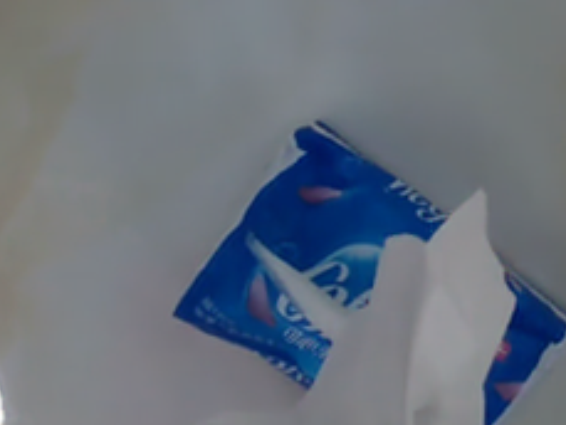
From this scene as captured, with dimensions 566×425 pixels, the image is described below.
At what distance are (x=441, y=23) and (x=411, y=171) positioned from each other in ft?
0.210

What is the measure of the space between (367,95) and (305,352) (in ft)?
0.370

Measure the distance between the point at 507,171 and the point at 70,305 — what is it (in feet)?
0.716

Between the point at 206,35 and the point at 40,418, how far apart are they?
0.206m

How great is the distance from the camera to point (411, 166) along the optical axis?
473 mm

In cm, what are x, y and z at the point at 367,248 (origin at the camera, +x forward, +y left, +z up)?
(43.4, -3.3, -1.4)

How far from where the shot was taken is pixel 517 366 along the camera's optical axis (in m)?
0.427

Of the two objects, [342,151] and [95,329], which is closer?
[342,151]

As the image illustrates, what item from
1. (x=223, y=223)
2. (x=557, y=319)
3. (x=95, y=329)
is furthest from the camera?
(x=95, y=329)

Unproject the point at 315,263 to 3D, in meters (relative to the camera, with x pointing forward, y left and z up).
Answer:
(0.437, -0.012, -0.020)

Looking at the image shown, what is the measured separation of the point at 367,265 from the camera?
16.95 inches

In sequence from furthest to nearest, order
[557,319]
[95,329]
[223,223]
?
[95,329] > [223,223] > [557,319]

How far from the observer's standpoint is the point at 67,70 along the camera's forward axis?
519 millimetres

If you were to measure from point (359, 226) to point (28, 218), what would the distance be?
0.589 feet

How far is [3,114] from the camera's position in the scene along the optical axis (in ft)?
1.755

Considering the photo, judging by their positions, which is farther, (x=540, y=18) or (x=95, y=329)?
(x=95, y=329)

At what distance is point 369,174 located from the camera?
445mm

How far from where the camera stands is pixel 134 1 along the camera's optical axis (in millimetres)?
502

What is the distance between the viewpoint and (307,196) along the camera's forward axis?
0.451 m

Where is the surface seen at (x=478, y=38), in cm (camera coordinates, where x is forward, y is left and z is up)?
(45.3, -8.0, 7.2)

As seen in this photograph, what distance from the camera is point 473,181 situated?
0.465 m

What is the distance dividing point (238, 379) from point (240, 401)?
0.034ft
